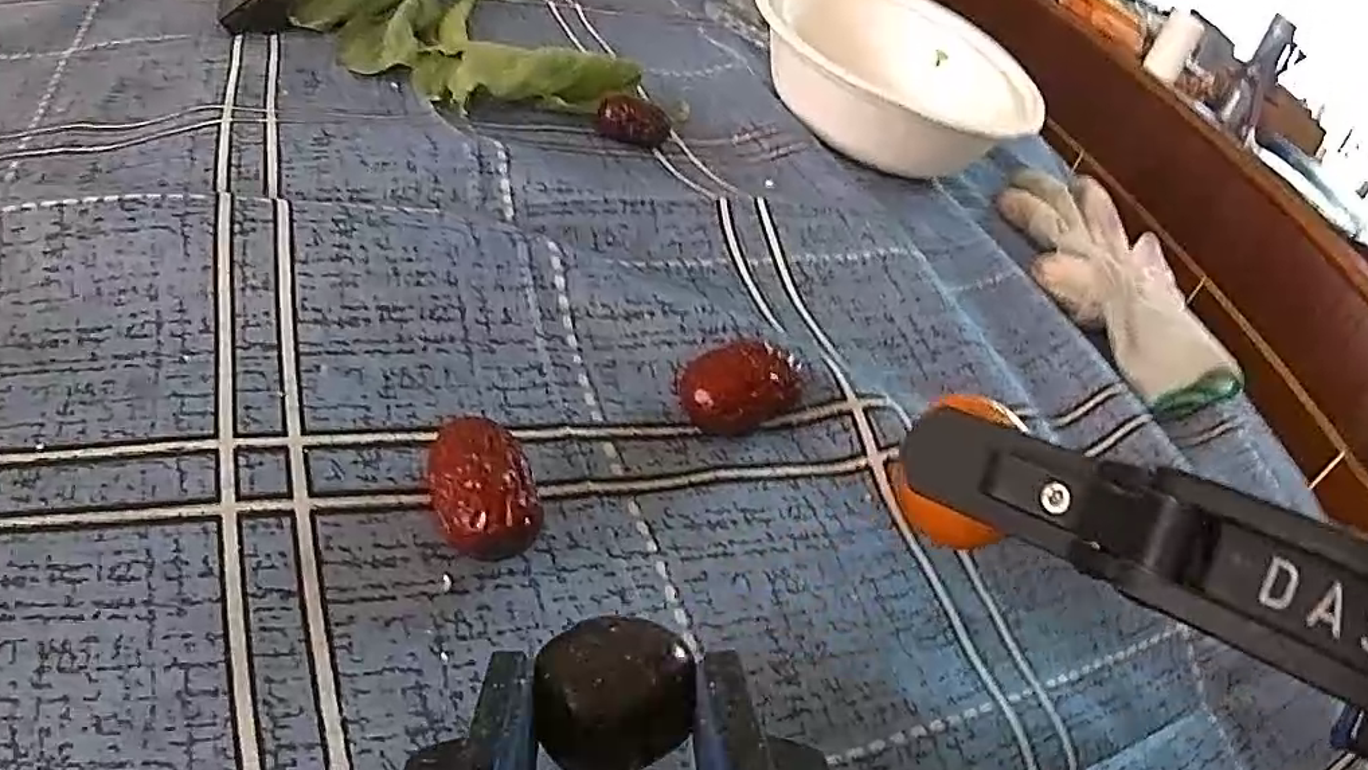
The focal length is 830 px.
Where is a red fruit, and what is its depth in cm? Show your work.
Location: (481, 485)
Endpoints: (457, 418), (503, 557)
Size in pixels = √((503 - 457)² + (557 - 418)²) = 146 px
Real size ≈ 2.9 cm
Distance = focal length · real size / size in pixels = 830 · 2.9 / 146 = 16.5 cm
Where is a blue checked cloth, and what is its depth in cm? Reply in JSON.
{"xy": [32, 565], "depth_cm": 12.5}
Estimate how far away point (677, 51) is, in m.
0.38
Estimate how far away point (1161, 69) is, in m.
0.63
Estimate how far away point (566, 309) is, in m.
0.21
